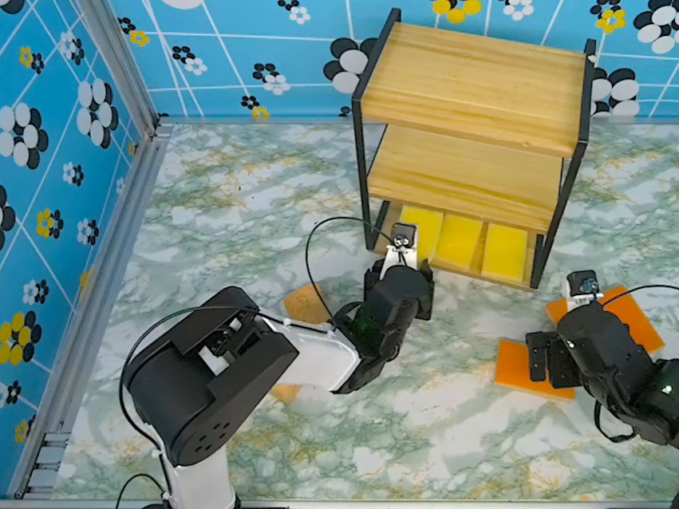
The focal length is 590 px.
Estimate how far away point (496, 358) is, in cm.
89.8
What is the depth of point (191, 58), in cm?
115.6
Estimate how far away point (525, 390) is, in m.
0.87
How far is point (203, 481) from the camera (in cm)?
57.7
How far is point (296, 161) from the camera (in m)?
1.17
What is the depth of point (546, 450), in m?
0.83
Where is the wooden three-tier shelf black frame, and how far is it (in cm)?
(449, 124), 75.2 cm
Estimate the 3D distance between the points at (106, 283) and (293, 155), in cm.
40.5
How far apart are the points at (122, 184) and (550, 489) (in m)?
0.94
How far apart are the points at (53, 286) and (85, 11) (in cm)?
47.0
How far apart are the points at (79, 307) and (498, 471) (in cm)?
74.2
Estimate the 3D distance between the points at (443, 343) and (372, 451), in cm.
19.2
